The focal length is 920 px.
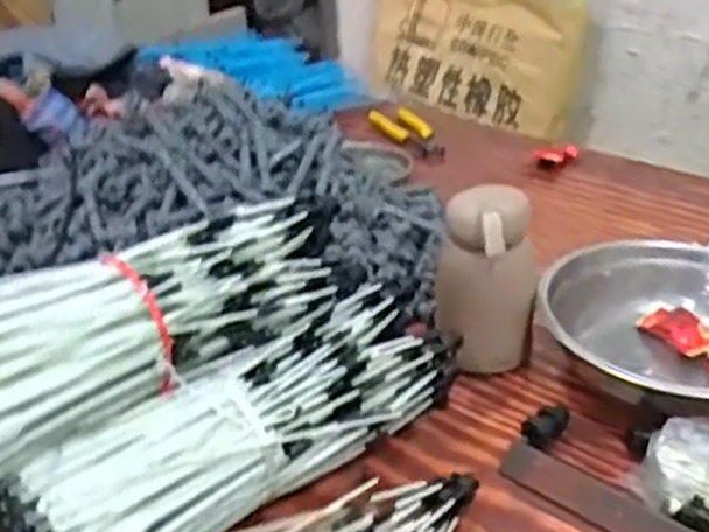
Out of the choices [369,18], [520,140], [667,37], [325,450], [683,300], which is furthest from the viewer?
[369,18]

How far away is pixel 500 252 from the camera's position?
706mm

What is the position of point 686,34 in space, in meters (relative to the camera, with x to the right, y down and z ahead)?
(0.725, -0.505, 2.019)

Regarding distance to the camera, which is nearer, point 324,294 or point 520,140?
point 324,294

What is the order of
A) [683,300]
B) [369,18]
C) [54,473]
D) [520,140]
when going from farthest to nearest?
[369,18], [520,140], [683,300], [54,473]

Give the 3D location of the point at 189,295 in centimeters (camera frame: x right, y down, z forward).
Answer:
(-10.5, 1.9, 58.3)

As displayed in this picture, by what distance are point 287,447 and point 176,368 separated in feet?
0.289

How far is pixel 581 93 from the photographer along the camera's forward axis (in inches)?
86.22

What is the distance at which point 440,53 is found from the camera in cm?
244.3

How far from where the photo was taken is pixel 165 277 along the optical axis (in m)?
0.582

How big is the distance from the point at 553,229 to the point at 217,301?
57.7 cm

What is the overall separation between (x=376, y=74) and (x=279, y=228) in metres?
2.150

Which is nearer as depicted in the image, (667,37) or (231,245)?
(231,245)

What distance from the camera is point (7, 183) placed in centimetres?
107.0

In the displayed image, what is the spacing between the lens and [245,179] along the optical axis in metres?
0.939

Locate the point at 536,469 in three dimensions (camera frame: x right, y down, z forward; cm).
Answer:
(13.3, 14.8, 66.4)

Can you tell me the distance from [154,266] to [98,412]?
9.8 centimetres

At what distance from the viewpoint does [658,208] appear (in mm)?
1102

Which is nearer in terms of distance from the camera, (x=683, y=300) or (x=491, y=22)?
(x=683, y=300)

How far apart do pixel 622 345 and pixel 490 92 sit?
1563mm

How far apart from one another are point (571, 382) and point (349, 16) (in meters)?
2.139

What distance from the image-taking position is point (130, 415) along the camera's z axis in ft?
1.868

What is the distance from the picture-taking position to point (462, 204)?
0.729 metres
